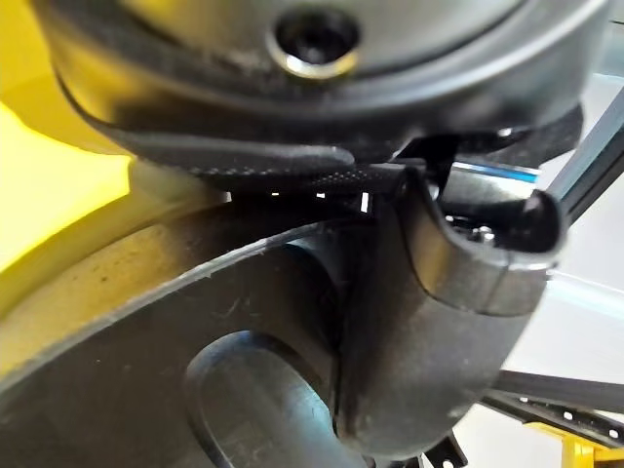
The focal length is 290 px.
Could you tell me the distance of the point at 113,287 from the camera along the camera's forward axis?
0.236ft

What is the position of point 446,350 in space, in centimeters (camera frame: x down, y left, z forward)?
(2.4, -2.7, 6.7)

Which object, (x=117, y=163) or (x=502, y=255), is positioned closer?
(x=502, y=255)

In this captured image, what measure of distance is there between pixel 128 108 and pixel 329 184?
0.143 feet

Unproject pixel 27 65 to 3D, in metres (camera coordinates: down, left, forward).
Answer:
(-0.043, 0.072, 0.069)

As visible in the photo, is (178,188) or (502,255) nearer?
(502,255)

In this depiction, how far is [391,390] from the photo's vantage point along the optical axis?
3.03 inches

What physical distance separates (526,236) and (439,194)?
20mm

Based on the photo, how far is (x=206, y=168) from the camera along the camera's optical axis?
63mm

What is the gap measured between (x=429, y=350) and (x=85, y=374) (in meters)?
0.095

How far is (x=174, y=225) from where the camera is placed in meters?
0.082

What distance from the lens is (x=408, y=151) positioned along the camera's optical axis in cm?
6.5

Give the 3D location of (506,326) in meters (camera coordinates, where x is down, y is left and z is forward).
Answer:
(0.017, -0.038, 0.061)

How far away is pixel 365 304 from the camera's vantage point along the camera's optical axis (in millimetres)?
77

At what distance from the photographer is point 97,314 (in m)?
0.068

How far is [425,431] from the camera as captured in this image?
8.3 cm

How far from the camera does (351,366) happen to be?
0.277ft

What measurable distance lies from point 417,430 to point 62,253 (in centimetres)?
11.0

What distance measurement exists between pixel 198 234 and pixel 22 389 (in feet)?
0.199

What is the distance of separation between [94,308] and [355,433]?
77 millimetres
